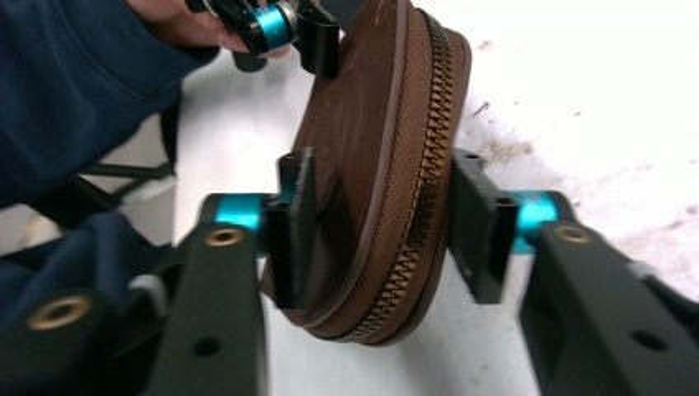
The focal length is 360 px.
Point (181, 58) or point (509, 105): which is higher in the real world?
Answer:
Point (181, 58).
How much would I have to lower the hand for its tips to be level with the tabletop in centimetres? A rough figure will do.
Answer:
4 centimetres.
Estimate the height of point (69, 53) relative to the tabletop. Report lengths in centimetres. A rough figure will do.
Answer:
8 centimetres.
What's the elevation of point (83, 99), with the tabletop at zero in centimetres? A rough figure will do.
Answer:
5 centimetres.
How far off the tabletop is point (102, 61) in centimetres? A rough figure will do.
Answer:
7 centimetres.
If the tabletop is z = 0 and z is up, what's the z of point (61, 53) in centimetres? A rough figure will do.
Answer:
8 centimetres.
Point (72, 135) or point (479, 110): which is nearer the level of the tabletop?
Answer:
Point (479, 110).
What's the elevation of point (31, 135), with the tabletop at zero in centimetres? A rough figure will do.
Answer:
5 centimetres.
